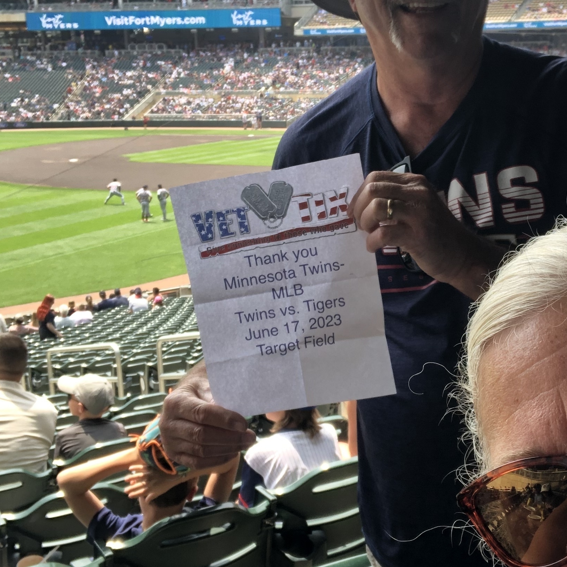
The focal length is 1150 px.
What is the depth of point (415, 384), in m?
1.433
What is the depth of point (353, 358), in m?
1.394
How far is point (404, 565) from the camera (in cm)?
147.2
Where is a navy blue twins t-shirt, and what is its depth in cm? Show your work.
Location: (501, 198)
Opposite edges: (385, 566), (522, 52)
Apparent span = √((522 − 385)² + (566 − 52)²) = 532 px
Real span ≈ 67.1 cm
Distance from the camera = focal length × real span / apparent span = 1150 × 67.1 / 532 = 145.0 cm
